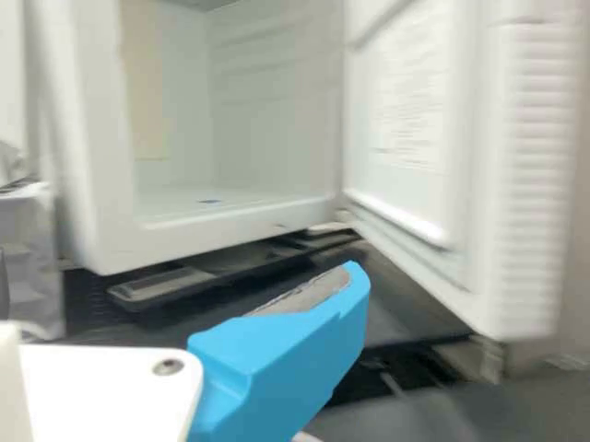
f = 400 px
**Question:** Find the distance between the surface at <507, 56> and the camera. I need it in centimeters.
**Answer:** 20.2

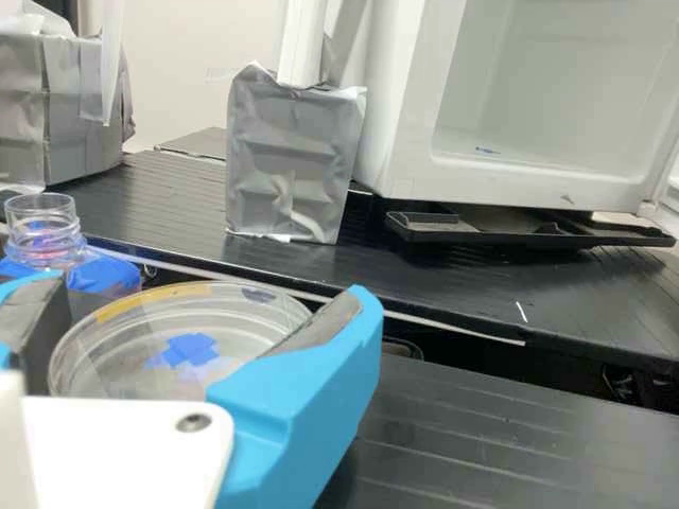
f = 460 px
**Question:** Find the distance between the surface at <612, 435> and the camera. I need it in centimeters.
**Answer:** 19.5

